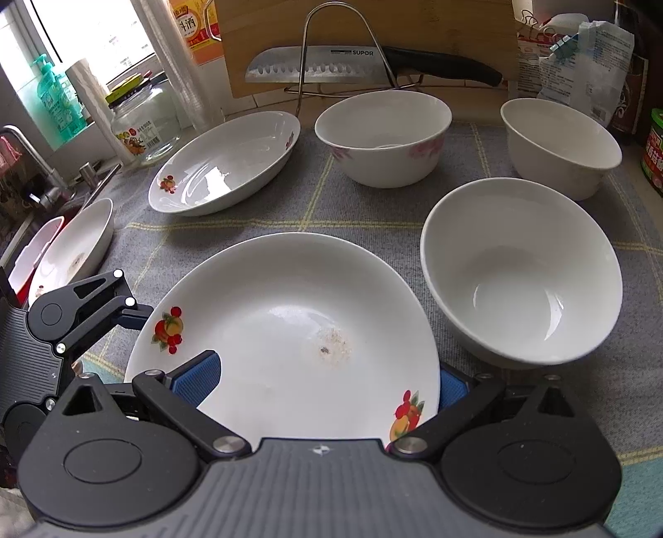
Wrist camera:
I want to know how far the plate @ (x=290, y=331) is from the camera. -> That's 6.6 in.
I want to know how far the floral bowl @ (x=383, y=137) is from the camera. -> That's 10.3 in.
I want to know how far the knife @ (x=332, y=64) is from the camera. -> That's 11.0 in.
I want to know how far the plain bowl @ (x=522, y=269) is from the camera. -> That's 6.3 in.
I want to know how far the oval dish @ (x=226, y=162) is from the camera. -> That's 13.0 in.
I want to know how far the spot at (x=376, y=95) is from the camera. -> That's 9.6 in.
